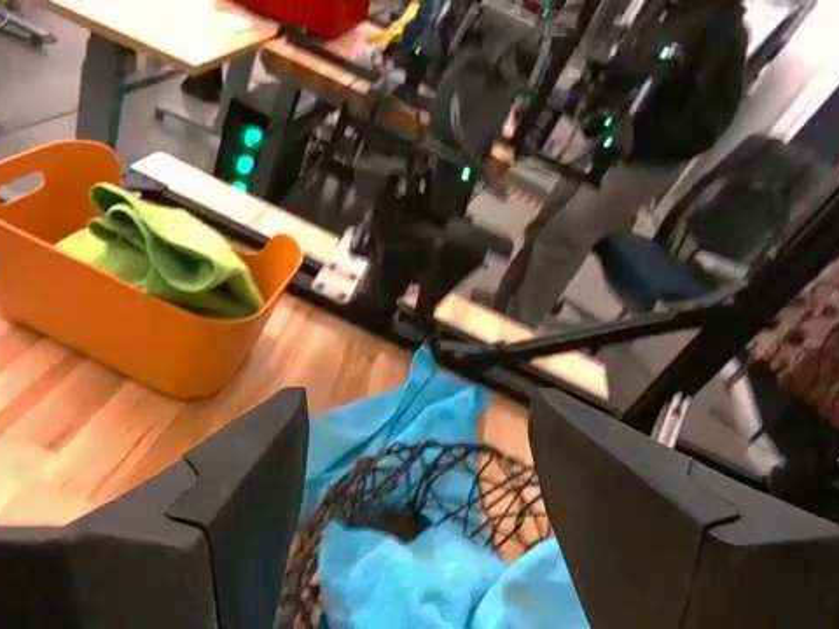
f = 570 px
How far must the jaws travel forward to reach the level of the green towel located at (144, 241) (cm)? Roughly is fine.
Around 35 cm forward.

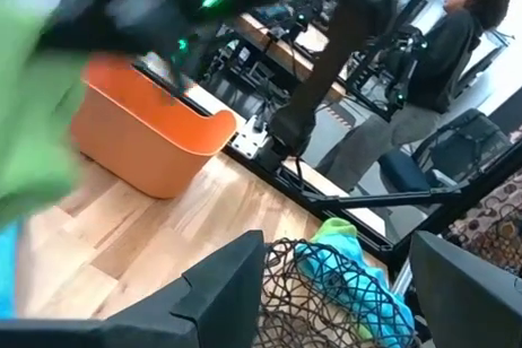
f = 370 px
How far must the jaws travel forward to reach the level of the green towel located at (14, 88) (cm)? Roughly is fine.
Around 14 cm forward.

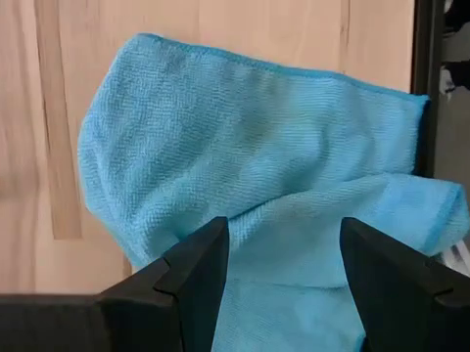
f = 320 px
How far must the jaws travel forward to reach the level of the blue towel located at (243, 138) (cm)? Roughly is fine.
Around 9 cm forward.

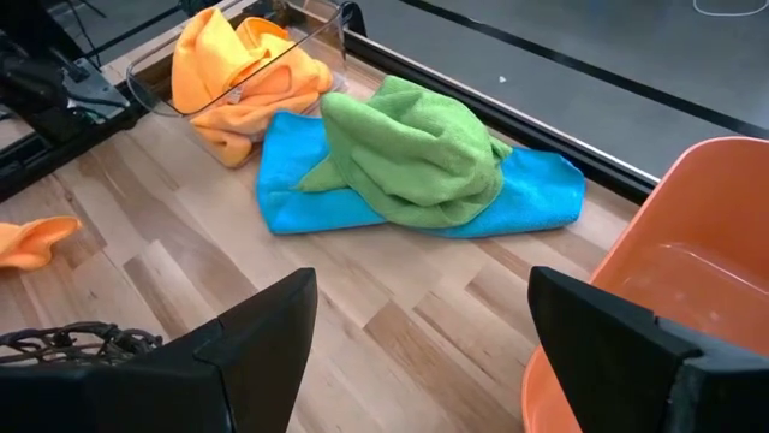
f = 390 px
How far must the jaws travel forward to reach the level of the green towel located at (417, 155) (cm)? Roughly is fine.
Around 26 cm forward.

